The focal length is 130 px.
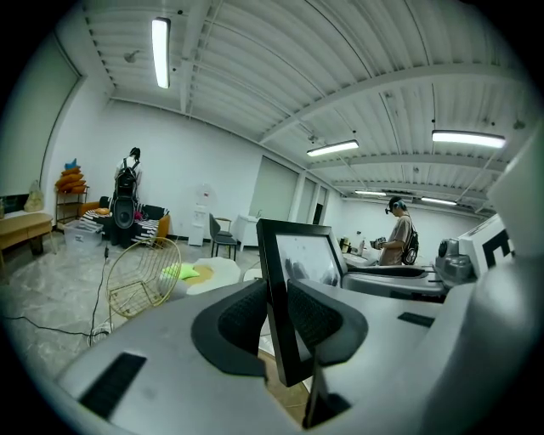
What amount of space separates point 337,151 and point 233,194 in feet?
8.84

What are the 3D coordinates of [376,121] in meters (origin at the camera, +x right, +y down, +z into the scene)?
(1.586, -1.503, 1.394)

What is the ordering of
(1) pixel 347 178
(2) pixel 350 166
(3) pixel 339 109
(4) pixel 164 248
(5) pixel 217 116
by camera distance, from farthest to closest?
(1) pixel 347 178, (2) pixel 350 166, (5) pixel 217 116, (4) pixel 164 248, (3) pixel 339 109

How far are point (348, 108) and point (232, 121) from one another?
2.30 m

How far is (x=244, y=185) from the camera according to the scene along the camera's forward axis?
9.948 feet

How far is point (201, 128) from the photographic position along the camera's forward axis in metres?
2.21

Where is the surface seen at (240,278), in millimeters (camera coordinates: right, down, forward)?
(-351, 629, 1218)

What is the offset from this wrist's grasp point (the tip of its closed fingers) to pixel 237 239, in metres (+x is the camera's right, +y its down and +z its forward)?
(-0.899, 0.481, 2.900)

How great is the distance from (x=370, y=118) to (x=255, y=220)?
113.22 inches

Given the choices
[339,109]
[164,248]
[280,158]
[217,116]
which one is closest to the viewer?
[339,109]

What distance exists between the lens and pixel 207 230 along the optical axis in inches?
105.87

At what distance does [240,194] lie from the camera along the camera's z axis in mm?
3018

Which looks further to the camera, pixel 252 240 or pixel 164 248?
pixel 252 240

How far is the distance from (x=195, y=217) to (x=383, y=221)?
596.9 cm

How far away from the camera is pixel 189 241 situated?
227.4cm

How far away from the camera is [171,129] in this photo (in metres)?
1.86

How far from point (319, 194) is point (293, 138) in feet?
8.58

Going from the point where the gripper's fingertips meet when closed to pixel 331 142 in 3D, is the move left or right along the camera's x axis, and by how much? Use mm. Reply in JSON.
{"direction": "right", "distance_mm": 1220}

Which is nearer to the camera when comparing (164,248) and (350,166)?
(164,248)

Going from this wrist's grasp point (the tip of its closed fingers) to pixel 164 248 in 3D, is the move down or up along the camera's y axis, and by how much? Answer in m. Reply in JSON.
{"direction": "down", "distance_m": 0.468}

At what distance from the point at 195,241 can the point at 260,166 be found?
2414mm

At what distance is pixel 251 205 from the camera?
329.8 centimetres

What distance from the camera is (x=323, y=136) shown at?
2294mm

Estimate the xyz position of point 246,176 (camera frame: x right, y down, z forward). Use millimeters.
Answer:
(-674, -1007, 3026)

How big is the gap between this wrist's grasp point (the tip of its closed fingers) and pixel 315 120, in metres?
2.62

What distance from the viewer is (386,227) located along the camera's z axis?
3919 millimetres
